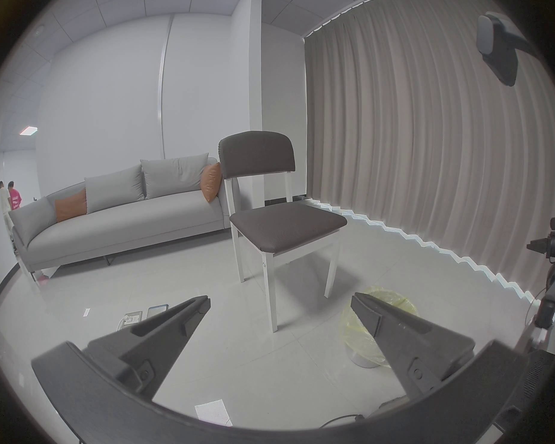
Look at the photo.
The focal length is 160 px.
point (x=321, y=196) vs point (x=363, y=138) farther ... Point (x=321, y=196).
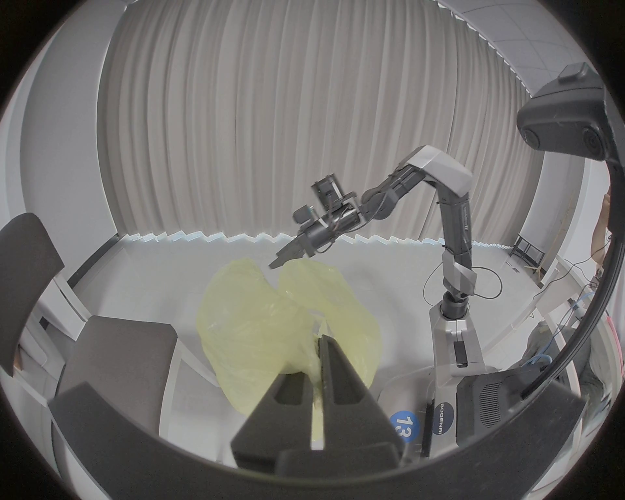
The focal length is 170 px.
point (x=430, y=199) vs point (x=450, y=290) farther ... Point (x=430, y=199).
